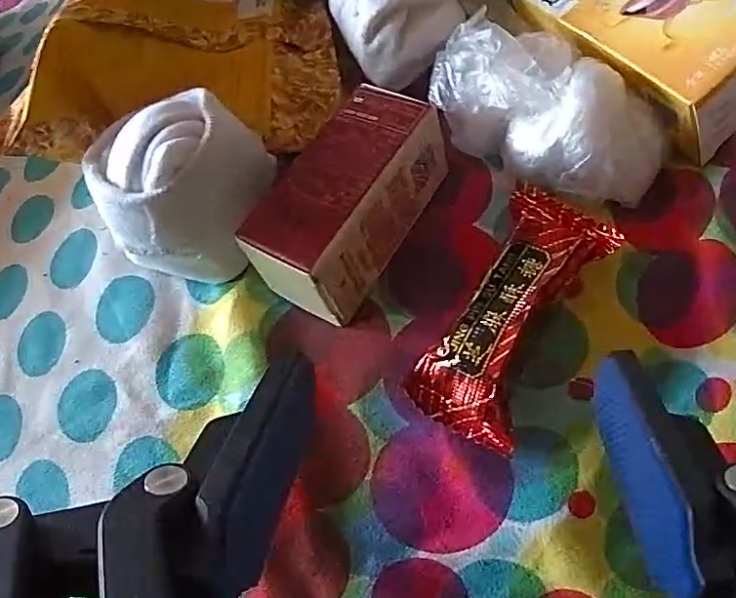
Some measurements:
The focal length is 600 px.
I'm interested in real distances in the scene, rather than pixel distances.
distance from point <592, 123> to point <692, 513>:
11 centimetres
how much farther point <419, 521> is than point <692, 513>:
7 centimetres
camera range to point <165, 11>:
21 centimetres
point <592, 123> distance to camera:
14 centimetres
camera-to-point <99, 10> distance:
19 centimetres
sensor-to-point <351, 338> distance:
17 centimetres
